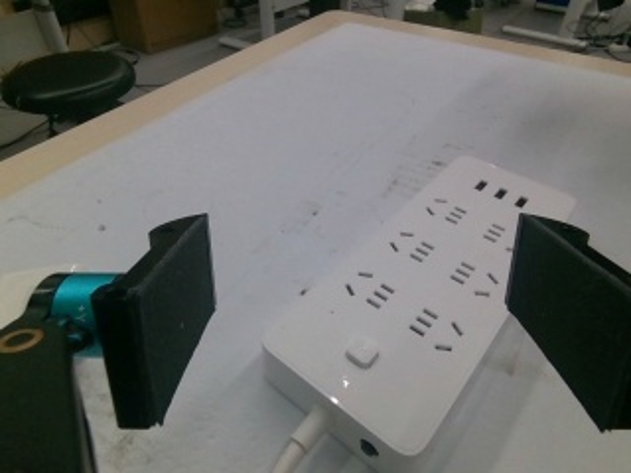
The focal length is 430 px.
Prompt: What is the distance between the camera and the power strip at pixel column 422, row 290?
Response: 221 millimeters.

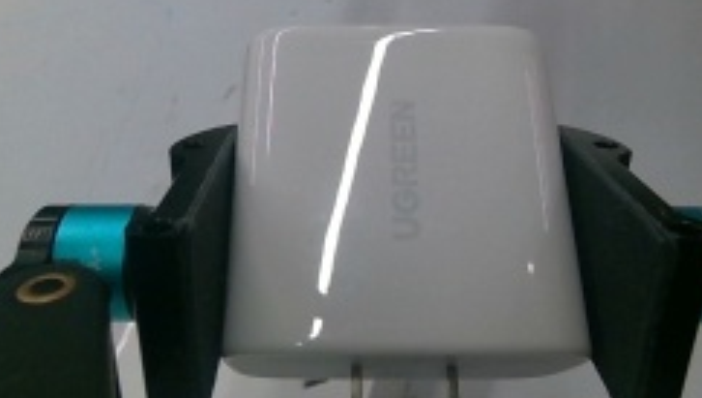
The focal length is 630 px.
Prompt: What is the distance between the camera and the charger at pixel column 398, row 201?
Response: 93 millimeters.

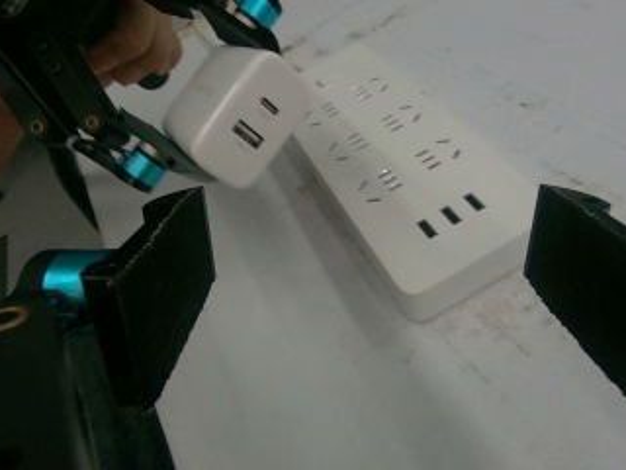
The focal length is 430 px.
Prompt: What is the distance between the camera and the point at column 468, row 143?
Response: 235 millimeters.

